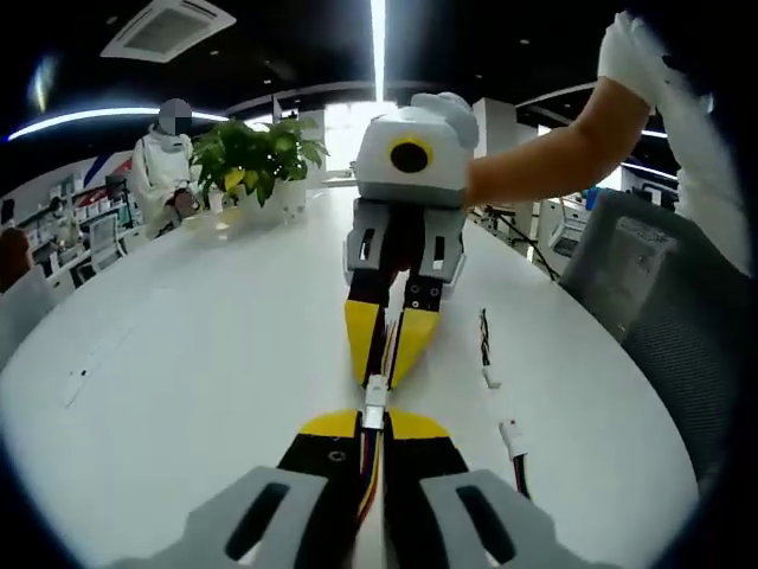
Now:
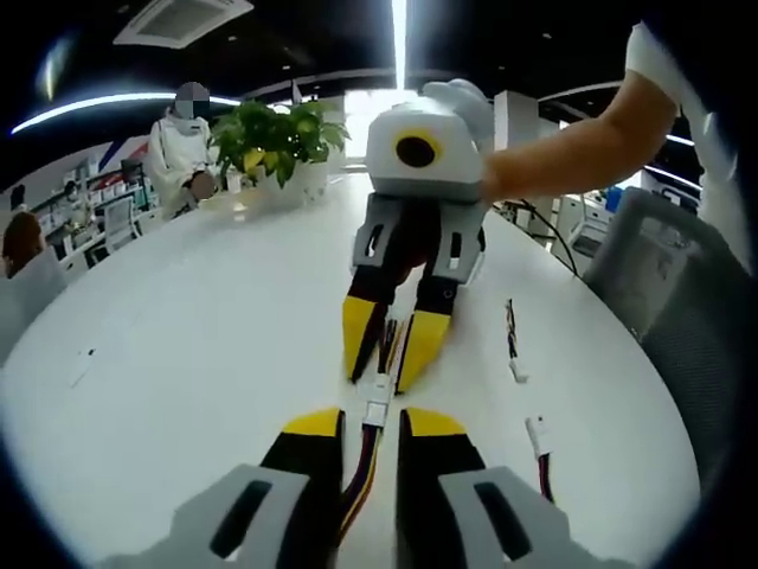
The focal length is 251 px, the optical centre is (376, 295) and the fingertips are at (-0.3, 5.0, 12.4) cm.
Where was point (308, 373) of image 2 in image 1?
[301, 384]
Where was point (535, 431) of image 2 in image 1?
[508, 434]
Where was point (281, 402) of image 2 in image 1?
[278, 412]
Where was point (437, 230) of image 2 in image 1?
[422, 234]
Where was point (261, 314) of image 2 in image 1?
[249, 331]
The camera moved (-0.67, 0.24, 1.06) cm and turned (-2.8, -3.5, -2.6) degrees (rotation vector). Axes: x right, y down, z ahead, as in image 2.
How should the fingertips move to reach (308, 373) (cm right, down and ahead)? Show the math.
Same point in image 1: (301, 384)
Lens distortion: small
Corrected for the turn = (301, 384) rotated by (2.8, 3.5, 2.6) degrees = (315, 366)
Disparity in x = 315 - 308 = 7 px, too small to triangulate
Depth ≈ 15.0 cm
Right of the camera ≈ -4.3 cm
Down from the camera ≈ 5.0 cm
From the fingertips = (right, down, depth) - fingertips = (-4.3, 5.0, 15.0) - (-0.3, 5.0, 12.4) = (-4.0, 0.0, 2.6) cm
Between the fingers? no
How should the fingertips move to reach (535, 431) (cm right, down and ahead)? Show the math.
Same point in image 1: (508, 434)
Lens distortion: too large to triangulate
Depth ≈ 10.1 cm
Right of the camera ≈ 8.7 cm
Down from the camera ≈ 7.4 cm
From the fingertips = (right, down, depth) - fingertips = (8.7, 7.4, 10.1) - (-0.3, 5.0, 12.4) = (9.0, 2.4, -2.3) cm
Between the fingers? no
